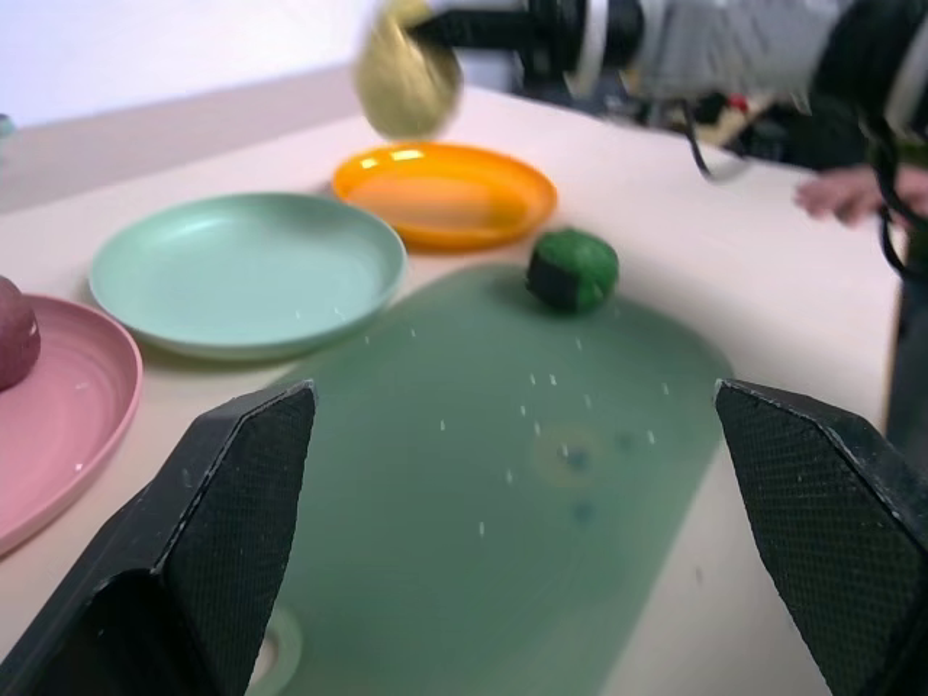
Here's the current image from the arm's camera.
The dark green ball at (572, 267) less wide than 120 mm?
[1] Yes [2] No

1

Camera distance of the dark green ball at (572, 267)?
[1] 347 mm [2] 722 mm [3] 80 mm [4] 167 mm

1

